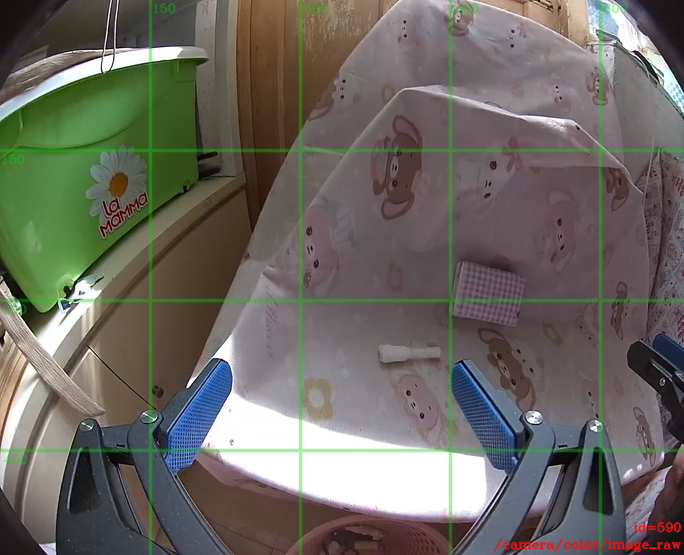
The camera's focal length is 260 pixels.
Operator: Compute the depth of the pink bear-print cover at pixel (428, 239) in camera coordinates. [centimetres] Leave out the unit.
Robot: 24.3
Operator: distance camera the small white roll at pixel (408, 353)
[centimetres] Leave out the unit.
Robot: 20.6
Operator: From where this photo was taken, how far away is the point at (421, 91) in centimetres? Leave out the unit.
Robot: 18.4
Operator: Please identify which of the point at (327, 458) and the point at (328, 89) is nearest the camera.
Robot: point at (327, 458)
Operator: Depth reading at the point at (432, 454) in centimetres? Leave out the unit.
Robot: 14.9
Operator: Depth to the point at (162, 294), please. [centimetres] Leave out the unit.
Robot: 33.8
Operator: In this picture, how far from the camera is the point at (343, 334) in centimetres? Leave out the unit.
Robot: 22.3
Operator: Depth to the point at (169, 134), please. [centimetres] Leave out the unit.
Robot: 30.8
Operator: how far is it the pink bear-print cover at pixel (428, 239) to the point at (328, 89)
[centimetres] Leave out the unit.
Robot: 22.1
